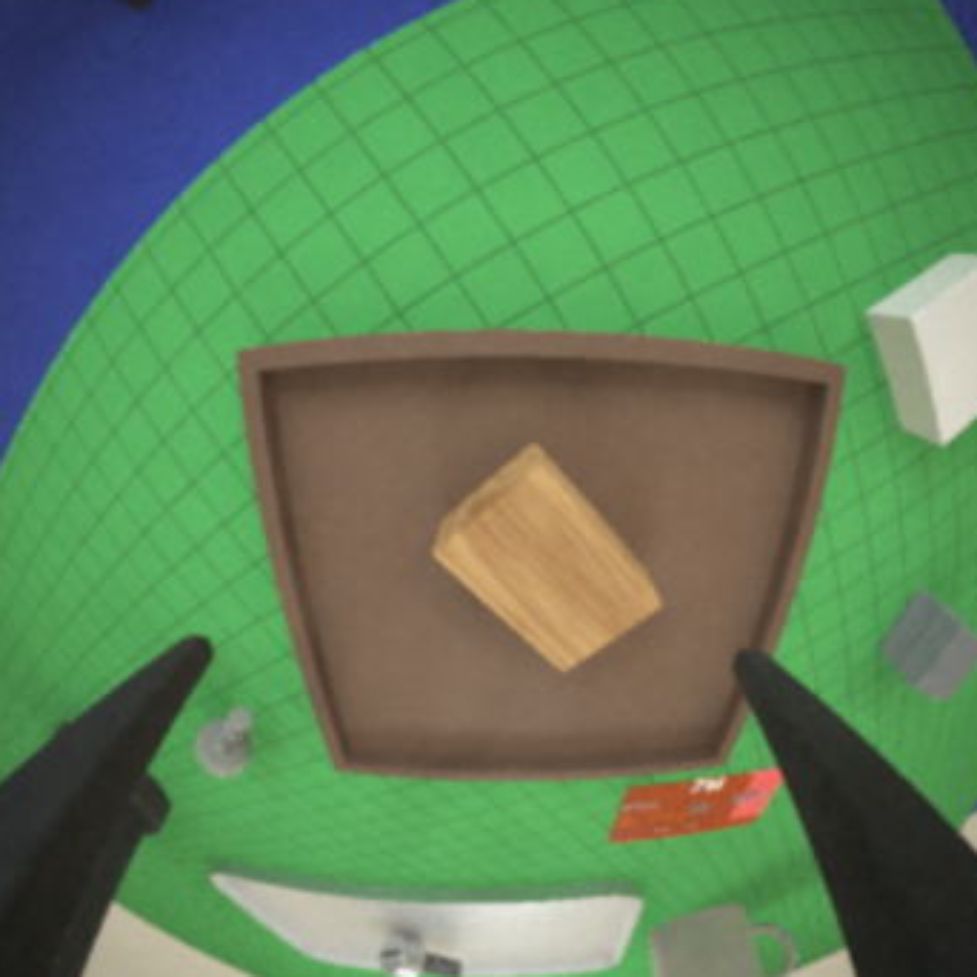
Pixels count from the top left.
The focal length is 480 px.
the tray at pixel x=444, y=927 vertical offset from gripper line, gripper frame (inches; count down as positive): 12.7
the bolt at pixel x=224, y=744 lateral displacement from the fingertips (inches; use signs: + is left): 4.0
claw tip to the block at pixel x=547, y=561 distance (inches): 1.7
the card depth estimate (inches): 7.7
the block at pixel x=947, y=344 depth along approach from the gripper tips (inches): 1.6
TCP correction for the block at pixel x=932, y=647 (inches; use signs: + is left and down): -6.7, 1.6
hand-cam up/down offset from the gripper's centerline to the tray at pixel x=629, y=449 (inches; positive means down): -0.8
